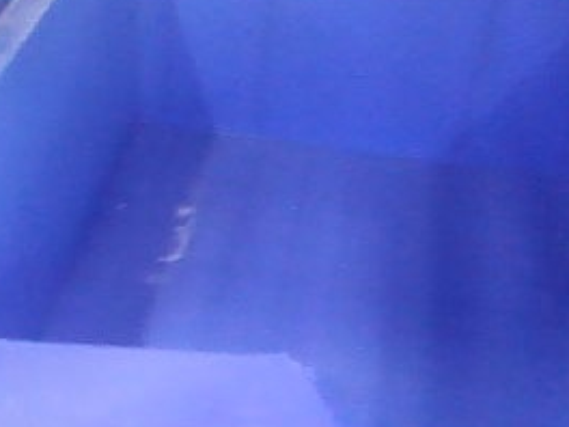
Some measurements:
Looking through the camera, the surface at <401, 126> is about 0.709 metres away.
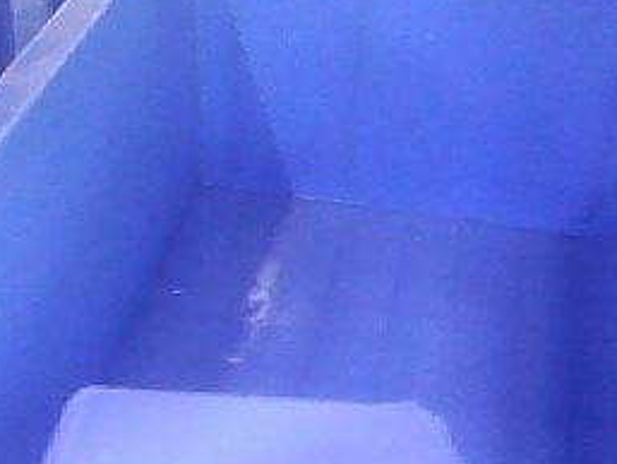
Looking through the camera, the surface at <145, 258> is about 0.594 metres away.
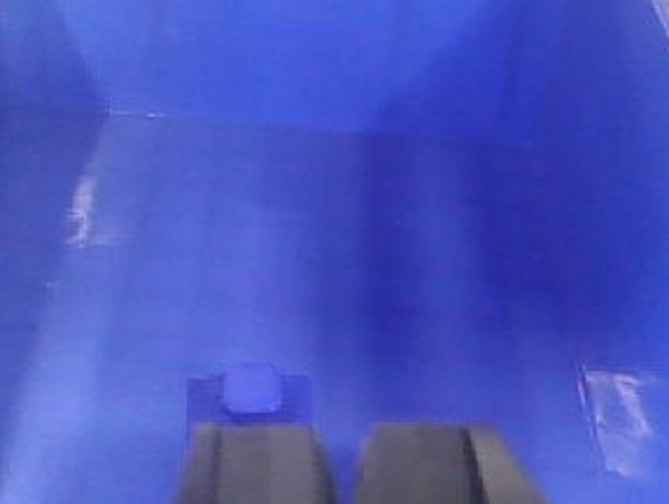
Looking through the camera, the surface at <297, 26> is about 0.640 metres away.
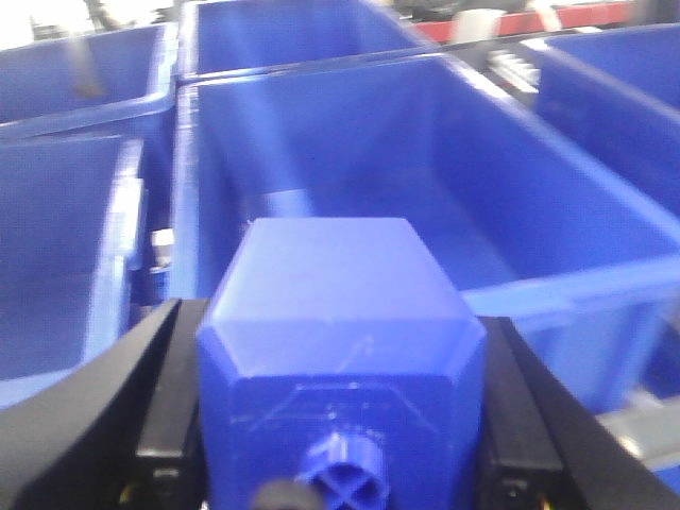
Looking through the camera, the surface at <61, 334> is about 0.550 metres away.
